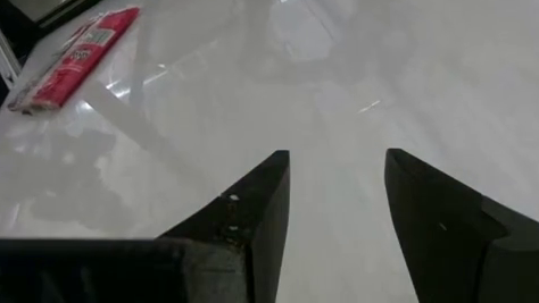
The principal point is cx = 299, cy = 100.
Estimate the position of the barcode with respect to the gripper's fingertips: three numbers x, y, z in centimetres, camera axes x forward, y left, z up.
(32.7, 25.2, 9.5)
